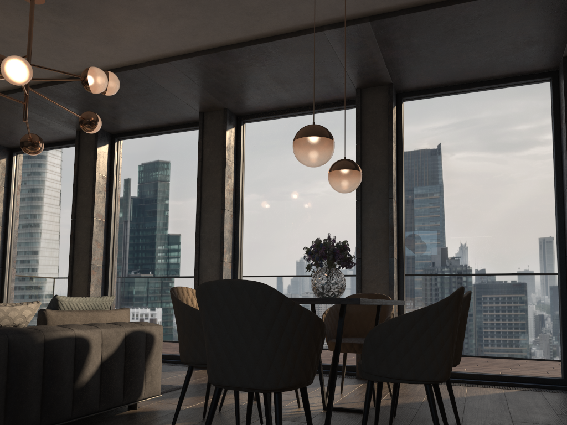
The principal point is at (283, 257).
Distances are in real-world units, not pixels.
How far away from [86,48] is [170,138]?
6.23 feet

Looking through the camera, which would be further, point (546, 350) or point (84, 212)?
point (84, 212)

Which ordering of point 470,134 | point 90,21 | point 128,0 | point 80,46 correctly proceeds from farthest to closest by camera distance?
point 470,134 → point 80,46 → point 90,21 → point 128,0

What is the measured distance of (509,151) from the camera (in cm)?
482

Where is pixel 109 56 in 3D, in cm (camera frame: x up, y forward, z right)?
(191, 466, -165)

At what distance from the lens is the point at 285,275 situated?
558 centimetres

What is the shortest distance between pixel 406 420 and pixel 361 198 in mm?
2519

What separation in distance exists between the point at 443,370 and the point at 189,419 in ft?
5.48

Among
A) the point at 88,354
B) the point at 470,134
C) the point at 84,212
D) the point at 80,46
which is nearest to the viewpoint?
the point at 88,354

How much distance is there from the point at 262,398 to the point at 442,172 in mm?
2947

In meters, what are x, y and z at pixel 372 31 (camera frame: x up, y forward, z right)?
(1.88, 4.07, 0.74)

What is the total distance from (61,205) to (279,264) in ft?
11.4

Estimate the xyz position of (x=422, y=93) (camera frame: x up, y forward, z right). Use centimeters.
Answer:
(173, 515, 146)

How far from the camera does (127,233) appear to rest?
21.2 ft

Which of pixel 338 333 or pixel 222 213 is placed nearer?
pixel 338 333

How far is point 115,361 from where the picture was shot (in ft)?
9.92

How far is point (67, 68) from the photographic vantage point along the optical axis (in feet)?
16.1

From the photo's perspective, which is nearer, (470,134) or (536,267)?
(536,267)

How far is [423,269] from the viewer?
16.5ft

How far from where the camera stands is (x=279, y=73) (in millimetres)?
4840

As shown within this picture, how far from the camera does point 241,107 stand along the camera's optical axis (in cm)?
569

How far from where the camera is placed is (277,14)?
12.9 feet

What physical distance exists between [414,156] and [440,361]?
3384mm
